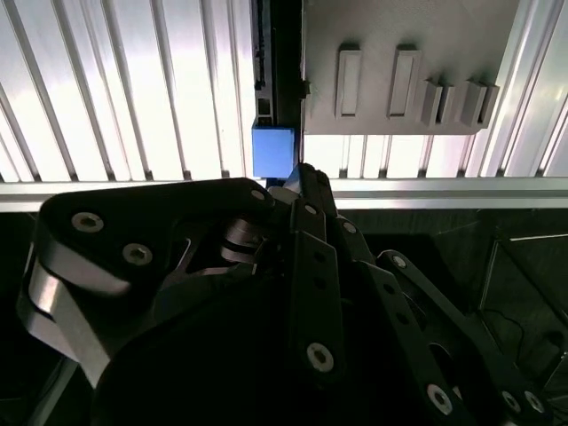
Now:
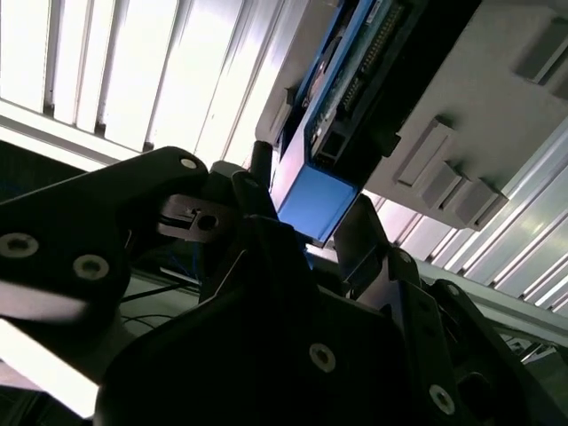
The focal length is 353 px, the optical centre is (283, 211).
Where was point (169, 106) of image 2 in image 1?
[188, 136]
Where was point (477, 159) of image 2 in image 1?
[455, 64]
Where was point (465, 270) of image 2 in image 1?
[503, 169]
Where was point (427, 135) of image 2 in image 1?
[396, 65]
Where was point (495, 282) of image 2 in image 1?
[542, 169]
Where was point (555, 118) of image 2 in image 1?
out of view
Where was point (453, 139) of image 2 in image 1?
[421, 58]
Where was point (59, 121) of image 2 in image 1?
[120, 181]
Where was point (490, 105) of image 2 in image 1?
[441, 12]
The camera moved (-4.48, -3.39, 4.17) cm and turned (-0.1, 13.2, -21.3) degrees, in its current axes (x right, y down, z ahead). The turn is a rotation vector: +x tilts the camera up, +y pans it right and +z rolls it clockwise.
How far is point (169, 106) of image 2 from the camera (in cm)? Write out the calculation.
In image 1: (188, 136)
Lens distortion: small
Without the rotation = (188, 136) rotated by (0.1, -13.2, 21.3) degrees = (134, 81)
Disparity in x = 134 - 169 = -35 px
Pixels from centre = 134 - 283 = -149 px
Depth = (focal length * move right - pixels from centre * move ahead) / disparity = (353 * (-4.48) - (-149) * 4.17) / (-35) = (-1581.44 - (-621.33)) / (-35) = -960.11 / (-35) = 27.4 cm
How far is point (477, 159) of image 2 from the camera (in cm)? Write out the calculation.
In image 1: (455, 64)
Lens distortion: small
Without the rotation = (455, 64) rotated by (0.1, -13.2, 21.3) degrees = (401, 129)
Disparity in x = 401 - 477 = -76 px
Pixels from centre = 401 - 283 = 118 px
Depth = (focal length * move right - pixels from centre * move ahead) / disparity = (353 * (-4.48) - 118 * 4.17) / (-76) = (-1581.44 - 492.06) / (-76) = -2073.5 / (-76) = 27.3 cm
